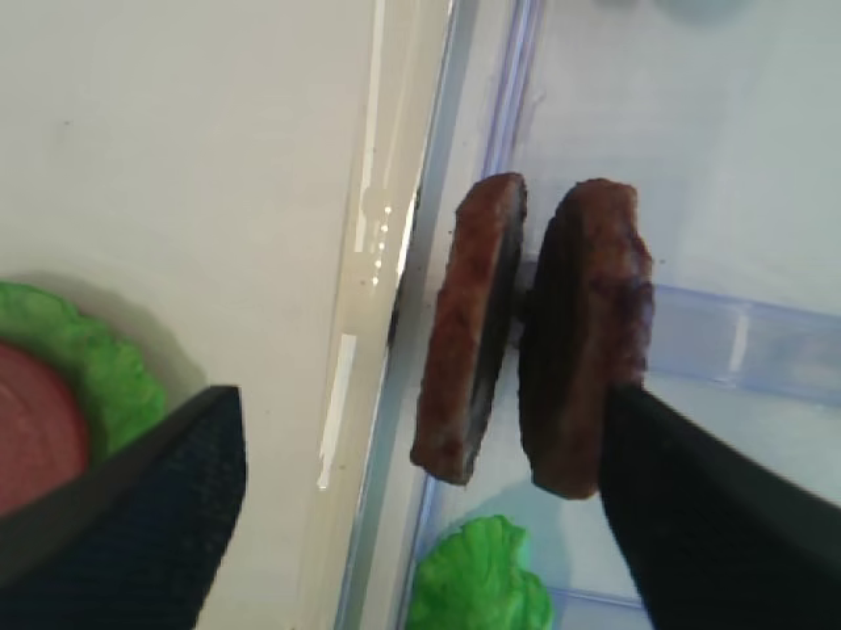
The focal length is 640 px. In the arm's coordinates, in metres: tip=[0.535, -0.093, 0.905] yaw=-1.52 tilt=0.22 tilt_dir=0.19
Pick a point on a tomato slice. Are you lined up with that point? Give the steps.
Tomato slice: pixel (42, 423)
Going straight down, the gripper lands at: (425, 378)
Error right in the image ≈ -0.128 m
Error up in the image ≈ -0.034 m
Image right, in the arm's axes = (cos(yaw), sin(yaw)) = (cos(-1.52), sin(-1.52)) = (0.051, -0.999)
Image up, in the arm's axes = (-sin(yaw), cos(yaw)) = (0.999, 0.051)
Move = error right · image right + error up · image up = -0.128 · (0.051, -0.999) + (-0.034) · (0.999, 0.051) = (-0.040, 0.126) m
Goal = tip + move = (0.535, -0.093) + (-0.040, 0.126) = (0.495, 0.033) m
Length of the move = √((-0.040)² + 0.126²) = 0.132 m
Lined up (within 0.02 m)? 0.132 ≥ 0.02, so no
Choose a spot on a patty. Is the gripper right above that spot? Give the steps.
Patty: pixel (585, 340)
Going straight down, the gripper lands at: (425, 378)
Error right in the image ≈ 0.038 m
Error up in the image ≈ 0.010 m
Image right, in the arm's axes = (cos(yaw), sin(yaw)) = (cos(-1.52), sin(-1.52)) = (0.051, -0.999)
Image up, in the arm's axes = (-sin(yaw), cos(yaw)) = (0.999, 0.051)
Move = error right · image right + error up · image up = 0.038 · (0.051, -0.999) + 0.010 · (0.999, 0.051) = (0.012, -0.037) m
Goal = tip + move = (0.535, -0.093) + (0.012, -0.037) = (0.547, -0.130) m
Length of the move = √(0.012² + (-0.037)²) = 0.039 m
Lined up (within 0.02 m)? 0.039 ≥ 0.02, so no
